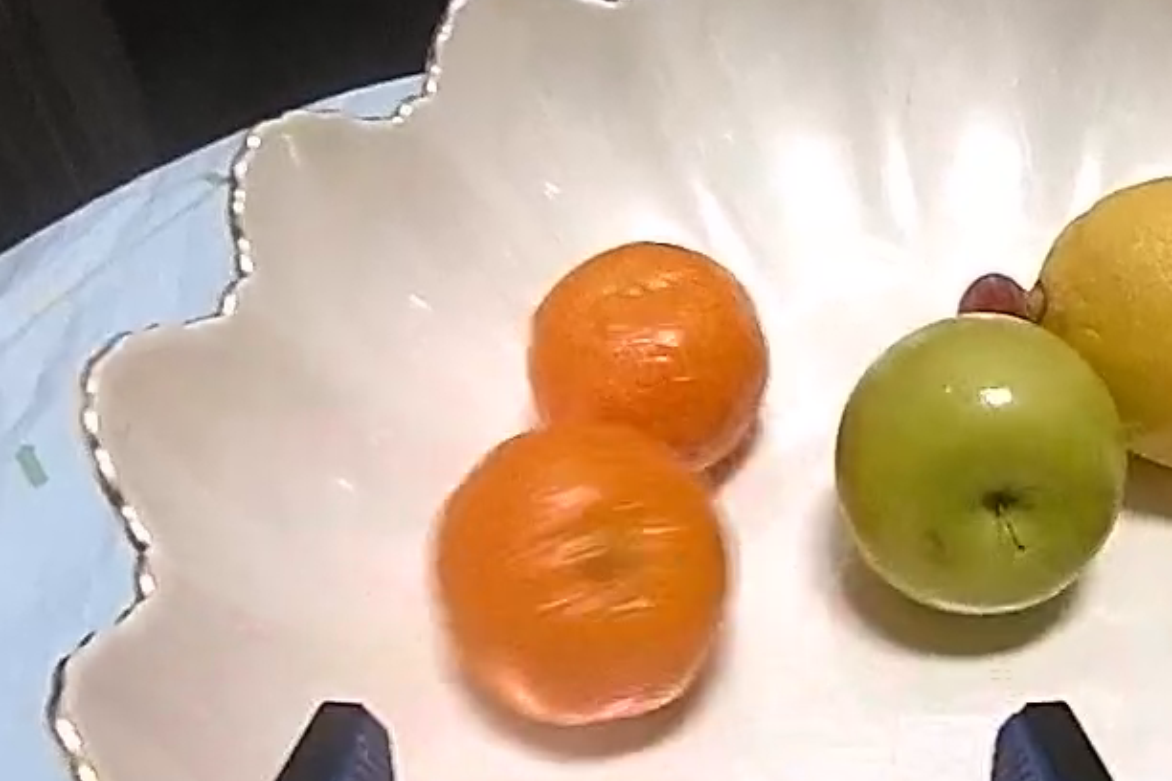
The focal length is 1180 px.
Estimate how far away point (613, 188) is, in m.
0.256
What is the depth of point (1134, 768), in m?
0.175
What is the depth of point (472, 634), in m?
0.175
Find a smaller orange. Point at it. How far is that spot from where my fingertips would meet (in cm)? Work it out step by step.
Where the fingertips would meet: at (690, 728), depth ~ 13.1 cm
Smaller orange: at (648, 353), depth ~ 20.5 cm
Ahead = object depth - fingertip depth = 20.5 - 13.1 = 7.4 cm
Right of the fingertips ~ -0.7 cm
Down from the fingertips ~ -4.7 cm
Total distance = sqrt(ahead**2 + right**2 + down**2) = sqrt(7.4**2 + (-0.7)**2 + (-4.7)**2) = 8.8 cm
